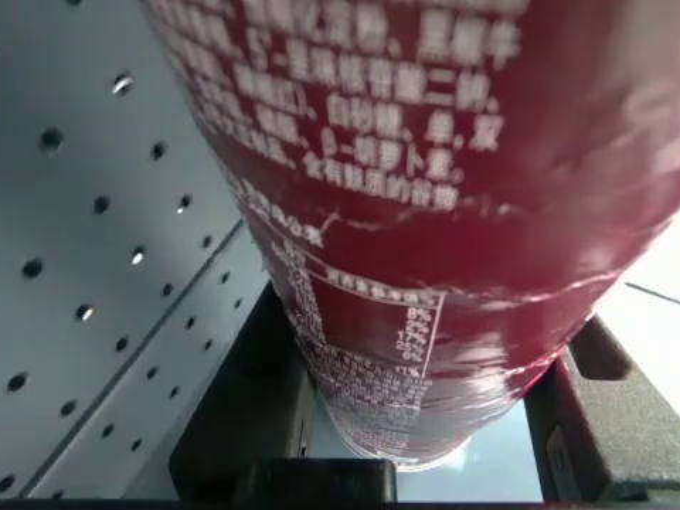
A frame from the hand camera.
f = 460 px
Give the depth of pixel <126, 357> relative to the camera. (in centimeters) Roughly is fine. 17 cm.
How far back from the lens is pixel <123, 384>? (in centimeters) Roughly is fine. 17 cm.
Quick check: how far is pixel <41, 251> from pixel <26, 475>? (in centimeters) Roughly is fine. 7 cm.
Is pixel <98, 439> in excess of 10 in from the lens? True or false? False.
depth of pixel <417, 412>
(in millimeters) 78 mm.
